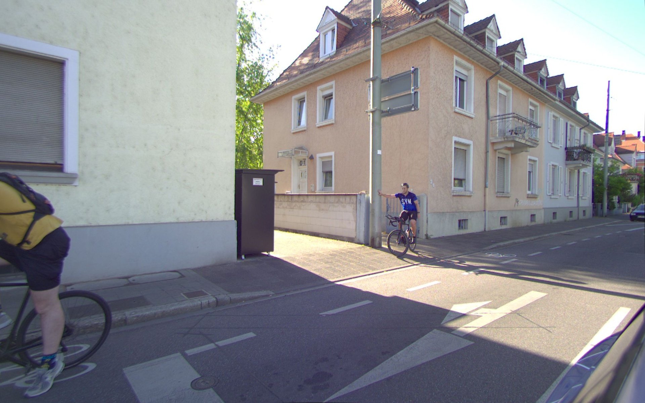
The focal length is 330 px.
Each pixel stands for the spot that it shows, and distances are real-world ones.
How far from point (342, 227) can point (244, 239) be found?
4012 mm

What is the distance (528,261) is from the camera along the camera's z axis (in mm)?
8219

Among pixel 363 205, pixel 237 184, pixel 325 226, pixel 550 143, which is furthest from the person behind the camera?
pixel 550 143

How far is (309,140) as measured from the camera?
17.4 metres

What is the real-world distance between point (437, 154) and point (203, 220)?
358 inches

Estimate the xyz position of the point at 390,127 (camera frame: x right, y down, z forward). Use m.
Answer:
(2.91, -2.73, 13.45)

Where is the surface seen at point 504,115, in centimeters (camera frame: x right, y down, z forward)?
(836, -355, 1498)

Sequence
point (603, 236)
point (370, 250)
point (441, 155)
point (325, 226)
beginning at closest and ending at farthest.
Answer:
point (370, 250) < point (325, 226) < point (441, 155) < point (603, 236)

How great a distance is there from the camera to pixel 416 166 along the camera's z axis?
12574 millimetres

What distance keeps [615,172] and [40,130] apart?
143 feet

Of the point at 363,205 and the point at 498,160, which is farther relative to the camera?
the point at 498,160

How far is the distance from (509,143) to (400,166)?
6.07 m

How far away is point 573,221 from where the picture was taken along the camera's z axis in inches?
847

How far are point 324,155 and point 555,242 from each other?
10.1 m

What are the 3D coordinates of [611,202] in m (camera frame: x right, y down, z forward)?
(28.40, 0.48, 32.34)

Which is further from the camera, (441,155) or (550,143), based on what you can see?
(550,143)

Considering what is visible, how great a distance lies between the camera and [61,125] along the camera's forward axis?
5424 mm

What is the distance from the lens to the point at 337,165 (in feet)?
52.0

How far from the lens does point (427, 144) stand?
12175mm

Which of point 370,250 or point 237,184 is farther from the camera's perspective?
point 370,250

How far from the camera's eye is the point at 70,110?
535 centimetres

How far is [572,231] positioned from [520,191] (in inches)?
113

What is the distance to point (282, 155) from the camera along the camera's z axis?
18228 millimetres
